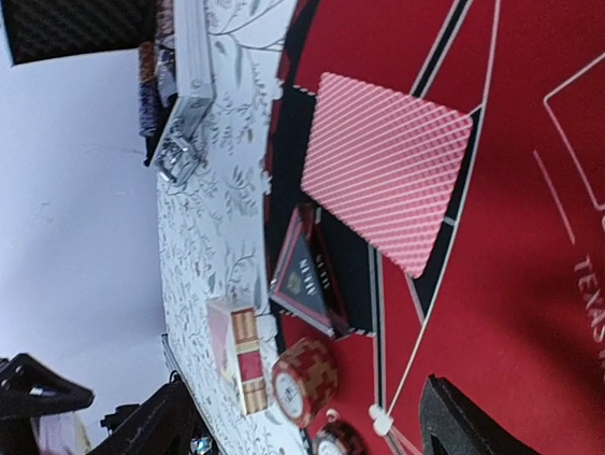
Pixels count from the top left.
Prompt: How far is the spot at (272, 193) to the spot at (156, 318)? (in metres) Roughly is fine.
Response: 0.59 metres

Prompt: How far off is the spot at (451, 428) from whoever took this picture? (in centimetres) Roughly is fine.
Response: 7 centimetres

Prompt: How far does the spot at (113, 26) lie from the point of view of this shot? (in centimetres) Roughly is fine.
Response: 42 centimetres

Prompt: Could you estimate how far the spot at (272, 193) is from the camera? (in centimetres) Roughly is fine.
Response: 23 centimetres

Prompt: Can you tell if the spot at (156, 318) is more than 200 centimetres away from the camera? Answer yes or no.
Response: No

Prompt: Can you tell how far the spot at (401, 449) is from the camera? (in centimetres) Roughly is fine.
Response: 15 centimetres

